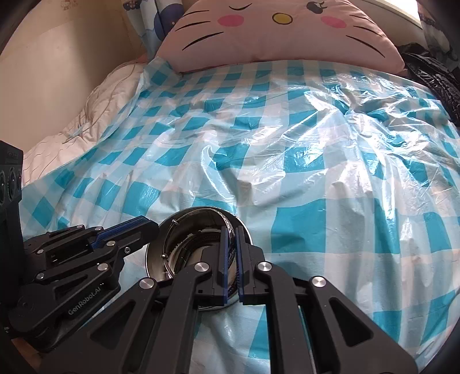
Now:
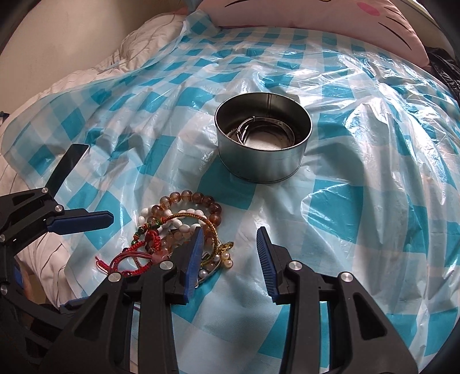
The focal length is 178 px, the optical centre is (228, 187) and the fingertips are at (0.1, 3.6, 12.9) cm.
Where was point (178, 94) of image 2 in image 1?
[126, 191]
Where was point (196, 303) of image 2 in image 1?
out of view
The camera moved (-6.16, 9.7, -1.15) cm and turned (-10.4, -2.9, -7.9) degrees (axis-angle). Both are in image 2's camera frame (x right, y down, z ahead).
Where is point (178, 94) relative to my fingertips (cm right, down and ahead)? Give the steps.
Match in image 1: (126, 191)
Lens distortion: too large to triangulate
Estimated depth ≈ 26.5 cm
Right of the camera ≈ -8.5 cm
Down from the camera ≈ -15.9 cm
From the fingertips = (right, down, depth) - fingertips = (-8.5, -15.9, 26.5) - (0.1, 3.6, 12.9) = (-8.6, -19.5, 13.6) cm
Between the fingers? no
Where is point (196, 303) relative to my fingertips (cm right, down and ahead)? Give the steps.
Match in image 1: out of view, so can't triangulate
Estimated depth ≈ 11.5 cm
Right of the camera ≈ -2.5 cm
Down from the camera ≈ 9.0 cm
From the fingertips = (right, down, depth) - fingertips = (-2.5, 9.0, 11.5) - (0.1, 3.6, 12.9) = (-2.6, 5.4, -1.4) cm
Between the fingers? no
